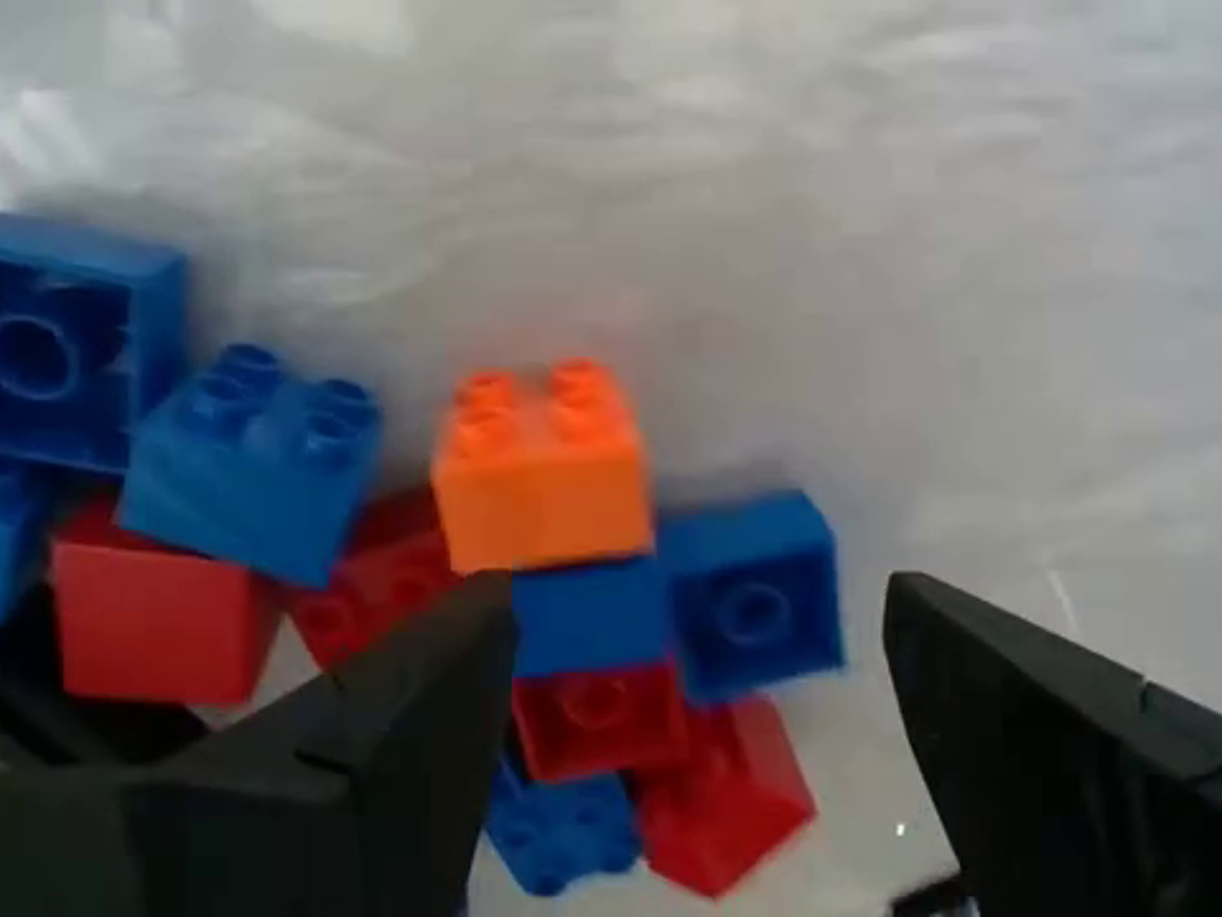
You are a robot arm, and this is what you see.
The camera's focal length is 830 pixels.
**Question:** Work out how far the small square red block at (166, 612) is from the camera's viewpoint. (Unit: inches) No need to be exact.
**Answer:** 5 in.

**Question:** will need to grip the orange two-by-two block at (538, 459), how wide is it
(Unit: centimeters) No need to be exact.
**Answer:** 3 cm.

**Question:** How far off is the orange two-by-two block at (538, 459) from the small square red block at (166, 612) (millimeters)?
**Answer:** 64 mm.

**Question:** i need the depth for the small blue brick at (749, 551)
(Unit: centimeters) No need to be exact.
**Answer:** 15 cm.

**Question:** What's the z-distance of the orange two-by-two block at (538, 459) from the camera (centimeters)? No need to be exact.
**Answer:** 12 cm.

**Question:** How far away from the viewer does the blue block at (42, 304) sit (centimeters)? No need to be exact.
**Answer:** 12 cm.

